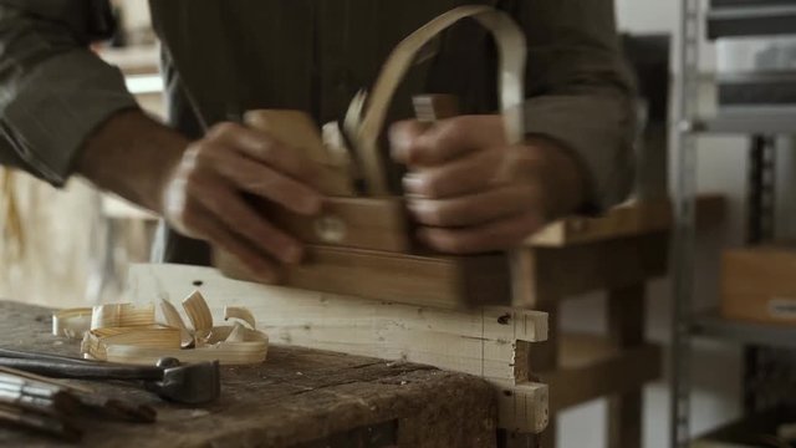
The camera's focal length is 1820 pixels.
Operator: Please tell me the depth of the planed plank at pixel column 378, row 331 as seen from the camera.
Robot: About 1.560 meters.
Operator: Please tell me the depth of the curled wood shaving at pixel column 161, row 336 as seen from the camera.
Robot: About 1.546 meters.
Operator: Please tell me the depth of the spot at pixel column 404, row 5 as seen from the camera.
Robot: About 2.019 meters.
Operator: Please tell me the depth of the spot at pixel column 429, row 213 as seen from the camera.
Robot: About 1.503 meters.
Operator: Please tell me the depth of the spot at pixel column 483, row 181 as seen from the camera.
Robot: About 1.554 meters.
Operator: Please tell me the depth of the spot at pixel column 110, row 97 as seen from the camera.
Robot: About 1.718 meters.
